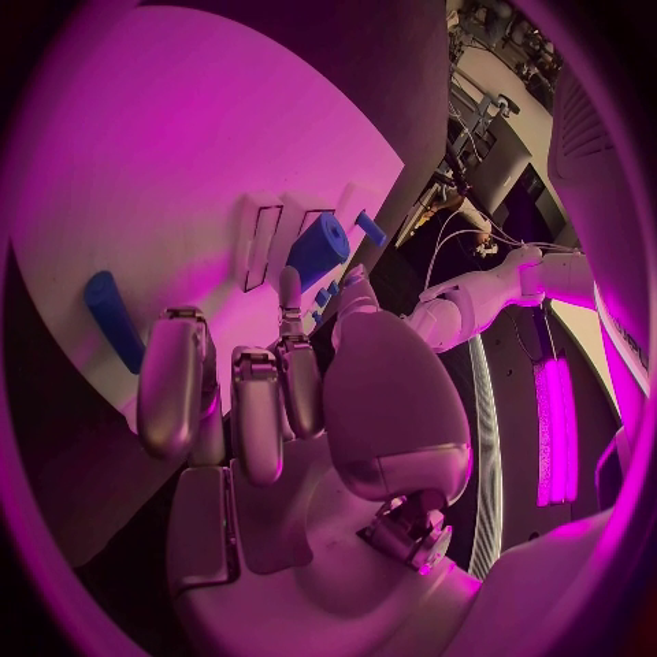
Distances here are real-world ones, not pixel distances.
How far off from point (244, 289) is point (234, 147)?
0.076 m

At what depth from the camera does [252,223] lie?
3.66 inches

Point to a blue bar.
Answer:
[110, 319]

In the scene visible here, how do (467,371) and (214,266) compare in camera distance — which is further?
(467,371)

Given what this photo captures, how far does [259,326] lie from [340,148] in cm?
17.0

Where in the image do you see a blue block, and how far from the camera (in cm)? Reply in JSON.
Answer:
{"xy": [318, 249], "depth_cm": 11.5}

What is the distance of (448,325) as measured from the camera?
0.964 feet

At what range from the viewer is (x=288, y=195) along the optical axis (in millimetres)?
109

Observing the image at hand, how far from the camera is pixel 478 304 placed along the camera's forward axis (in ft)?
0.988

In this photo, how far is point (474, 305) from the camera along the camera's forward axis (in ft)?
0.988

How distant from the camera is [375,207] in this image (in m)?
0.261

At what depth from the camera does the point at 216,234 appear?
8.9 centimetres

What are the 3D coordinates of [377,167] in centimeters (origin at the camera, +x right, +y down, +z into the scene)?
(6.4, -15.2, 18.2)

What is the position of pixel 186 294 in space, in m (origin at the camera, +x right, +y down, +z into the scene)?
(-0.084, -0.016, 0.094)

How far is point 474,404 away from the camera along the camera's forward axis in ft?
5.878

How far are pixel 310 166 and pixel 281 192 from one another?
0.087 feet

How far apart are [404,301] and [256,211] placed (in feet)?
6.707

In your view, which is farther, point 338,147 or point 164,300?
point 338,147

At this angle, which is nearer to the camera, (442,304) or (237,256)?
(237,256)
